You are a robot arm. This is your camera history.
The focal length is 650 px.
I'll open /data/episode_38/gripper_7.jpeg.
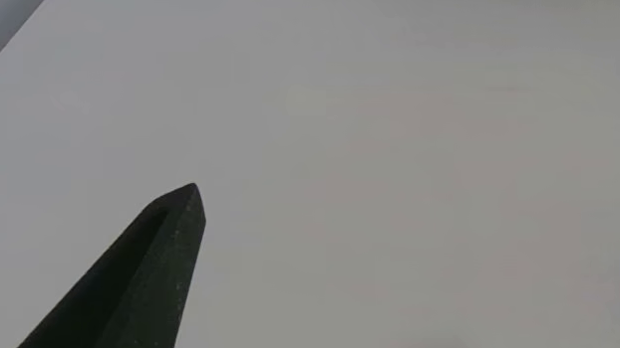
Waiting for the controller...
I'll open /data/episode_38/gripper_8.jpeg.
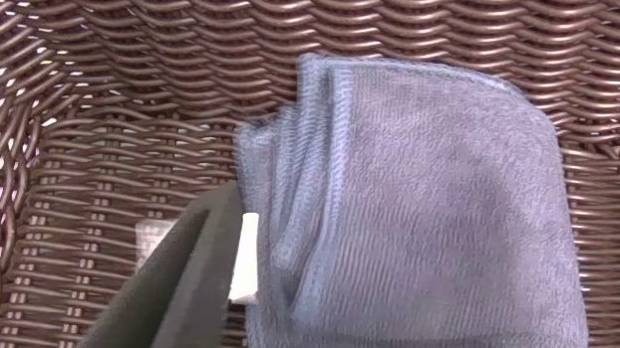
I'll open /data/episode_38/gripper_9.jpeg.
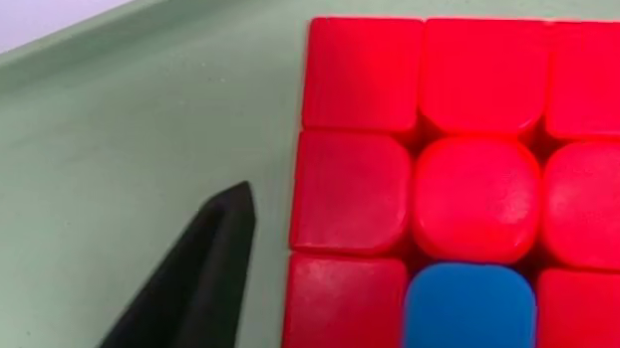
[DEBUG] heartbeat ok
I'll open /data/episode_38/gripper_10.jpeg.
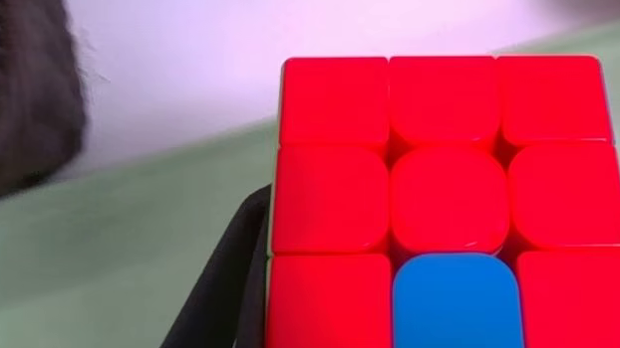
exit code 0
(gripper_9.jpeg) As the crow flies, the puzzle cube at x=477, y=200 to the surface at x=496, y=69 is 0.8 in.
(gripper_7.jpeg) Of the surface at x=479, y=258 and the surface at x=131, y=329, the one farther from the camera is the surface at x=479, y=258.
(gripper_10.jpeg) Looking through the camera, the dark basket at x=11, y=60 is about 7.8 in away.
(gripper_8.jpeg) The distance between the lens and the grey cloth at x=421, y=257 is 7.2 in.
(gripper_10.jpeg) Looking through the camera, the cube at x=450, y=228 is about 4.1 in away.
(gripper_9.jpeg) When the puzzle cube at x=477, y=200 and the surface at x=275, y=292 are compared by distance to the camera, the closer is the puzzle cube at x=477, y=200.
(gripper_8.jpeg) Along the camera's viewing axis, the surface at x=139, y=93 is 10.3 in out.
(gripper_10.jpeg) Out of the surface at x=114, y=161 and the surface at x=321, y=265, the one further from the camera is the surface at x=114, y=161.
